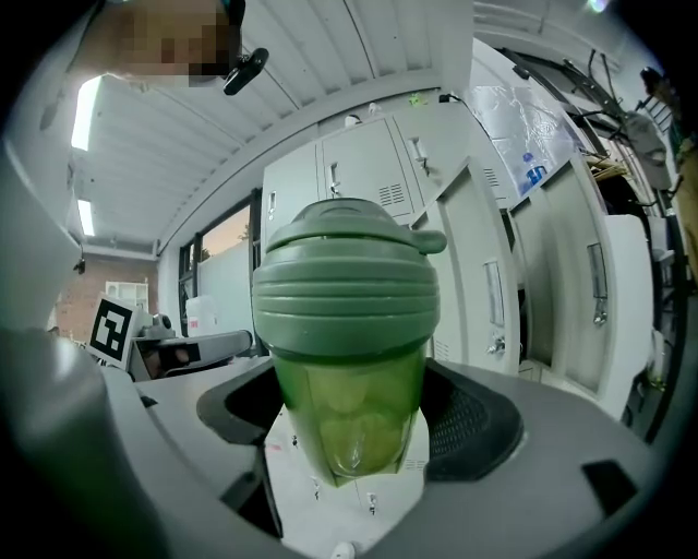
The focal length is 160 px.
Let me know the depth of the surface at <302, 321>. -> 5 cm
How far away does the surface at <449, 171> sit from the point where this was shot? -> 38 cm
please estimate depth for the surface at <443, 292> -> 32 cm
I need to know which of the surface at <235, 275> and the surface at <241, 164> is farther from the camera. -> the surface at <235, 275>
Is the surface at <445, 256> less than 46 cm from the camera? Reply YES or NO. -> YES
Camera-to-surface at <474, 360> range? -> 23 cm
